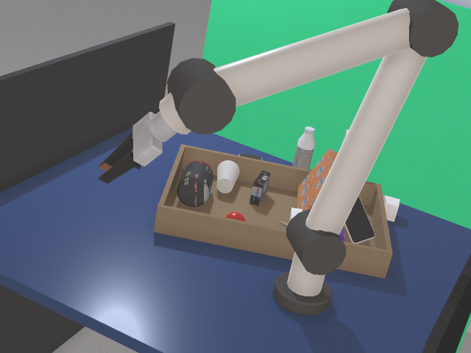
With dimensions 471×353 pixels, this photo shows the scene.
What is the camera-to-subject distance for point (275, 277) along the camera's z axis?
1979 mm

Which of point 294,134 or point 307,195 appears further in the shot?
point 294,134

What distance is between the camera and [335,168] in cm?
175.8

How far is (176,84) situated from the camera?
146.7cm

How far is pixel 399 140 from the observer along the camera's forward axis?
2.72 m

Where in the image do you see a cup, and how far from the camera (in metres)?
(227, 176), 2.292 metres

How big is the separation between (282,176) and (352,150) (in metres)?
0.68

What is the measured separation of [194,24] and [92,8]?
0.80 m

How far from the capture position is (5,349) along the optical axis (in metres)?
2.40

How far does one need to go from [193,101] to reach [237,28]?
148.3cm

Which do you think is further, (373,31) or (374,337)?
(374,337)

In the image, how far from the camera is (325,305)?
186.8 cm

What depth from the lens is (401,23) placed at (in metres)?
1.59

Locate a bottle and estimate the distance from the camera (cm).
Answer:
(305, 149), 248.8 cm

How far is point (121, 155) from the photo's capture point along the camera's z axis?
5.292ft

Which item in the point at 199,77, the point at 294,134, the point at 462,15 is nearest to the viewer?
the point at 199,77

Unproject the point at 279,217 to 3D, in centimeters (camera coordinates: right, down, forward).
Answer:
(12.1, 11.3, 225.1)

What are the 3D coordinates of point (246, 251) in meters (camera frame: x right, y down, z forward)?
(0.029, 0.190, 2.065)

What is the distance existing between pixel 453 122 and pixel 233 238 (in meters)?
0.96
